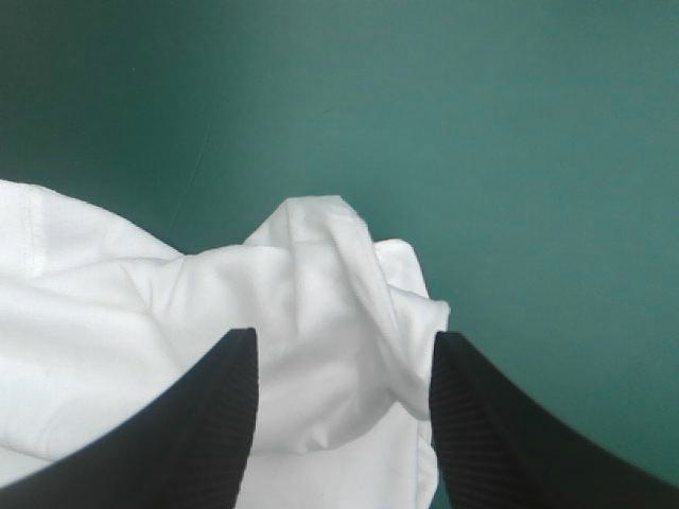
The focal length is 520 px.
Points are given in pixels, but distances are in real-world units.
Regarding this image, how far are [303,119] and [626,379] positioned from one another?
17.9 centimetres

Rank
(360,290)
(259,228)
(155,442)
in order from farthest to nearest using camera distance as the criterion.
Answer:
(259,228), (360,290), (155,442)

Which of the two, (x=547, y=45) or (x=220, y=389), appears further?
(x=547, y=45)

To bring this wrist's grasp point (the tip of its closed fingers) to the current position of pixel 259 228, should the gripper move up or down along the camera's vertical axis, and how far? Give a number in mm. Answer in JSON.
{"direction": "up", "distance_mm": 33}

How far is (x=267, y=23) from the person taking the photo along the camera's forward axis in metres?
0.229

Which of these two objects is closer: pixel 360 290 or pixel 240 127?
pixel 360 290

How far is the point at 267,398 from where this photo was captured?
6.93 inches

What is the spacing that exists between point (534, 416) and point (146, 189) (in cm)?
19.3

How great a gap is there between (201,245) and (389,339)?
0.107 meters

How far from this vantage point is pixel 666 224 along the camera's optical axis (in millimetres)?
227

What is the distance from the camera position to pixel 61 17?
0.231 m

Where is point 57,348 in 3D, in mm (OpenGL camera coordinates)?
(-115, -48, -216)

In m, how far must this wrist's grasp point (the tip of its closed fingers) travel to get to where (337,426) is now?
0.063

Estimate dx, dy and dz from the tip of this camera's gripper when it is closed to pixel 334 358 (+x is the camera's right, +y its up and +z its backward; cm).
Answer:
(-0.3, -1.0, -5.0)

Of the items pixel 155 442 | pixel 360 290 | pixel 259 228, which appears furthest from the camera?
pixel 259 228

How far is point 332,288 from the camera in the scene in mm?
166

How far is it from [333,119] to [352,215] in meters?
0.077

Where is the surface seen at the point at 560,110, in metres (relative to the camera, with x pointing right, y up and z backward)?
(0.096, 0.051, -0.227)

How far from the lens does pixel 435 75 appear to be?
22.8 centimetres

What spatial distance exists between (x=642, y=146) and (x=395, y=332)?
14.7 cm

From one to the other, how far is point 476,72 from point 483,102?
1.3cm

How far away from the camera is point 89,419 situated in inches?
8.28

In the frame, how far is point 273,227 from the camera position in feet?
0.687

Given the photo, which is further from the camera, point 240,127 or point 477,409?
point 240,127

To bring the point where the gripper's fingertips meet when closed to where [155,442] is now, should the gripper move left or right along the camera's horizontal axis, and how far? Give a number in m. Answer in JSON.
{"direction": "left", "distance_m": 0.027}

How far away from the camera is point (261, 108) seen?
23.0 cm

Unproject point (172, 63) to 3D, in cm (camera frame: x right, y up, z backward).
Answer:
(-7.2, 7.3, -23.0)
